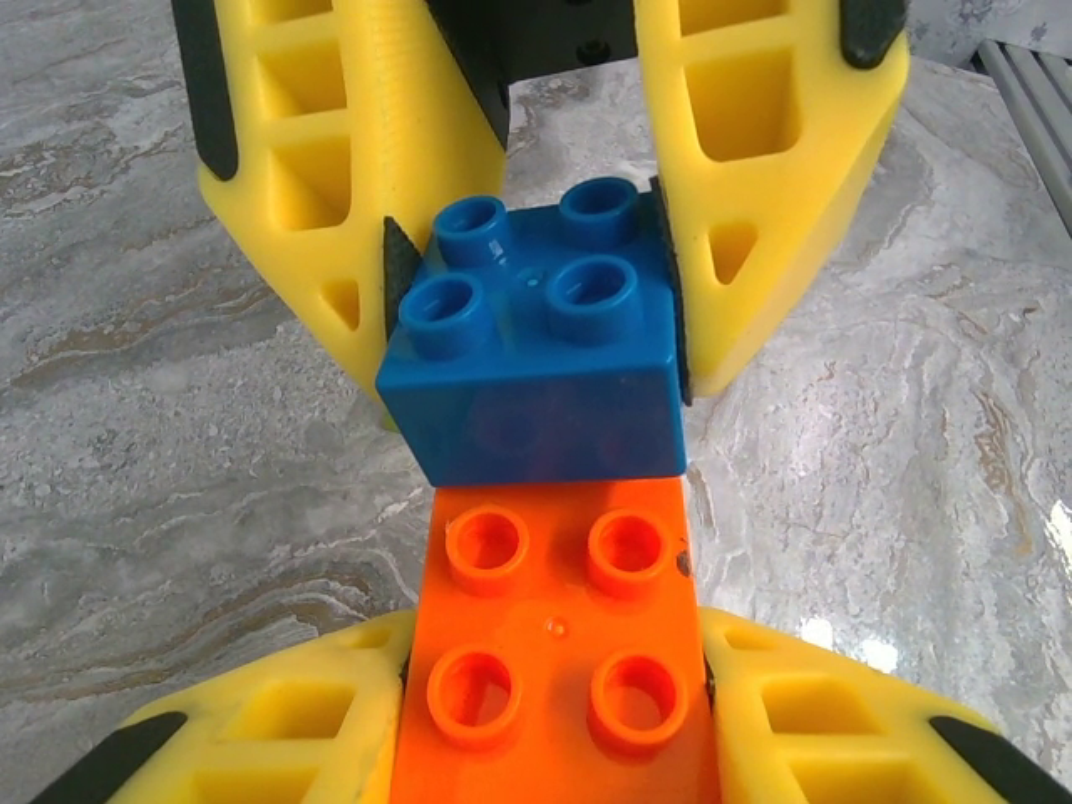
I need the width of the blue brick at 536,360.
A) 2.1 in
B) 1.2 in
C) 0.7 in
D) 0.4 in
B

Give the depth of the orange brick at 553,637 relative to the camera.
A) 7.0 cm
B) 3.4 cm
A

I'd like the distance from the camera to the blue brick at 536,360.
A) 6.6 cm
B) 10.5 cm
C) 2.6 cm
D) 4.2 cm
A

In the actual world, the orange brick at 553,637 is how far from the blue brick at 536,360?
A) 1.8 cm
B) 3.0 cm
B

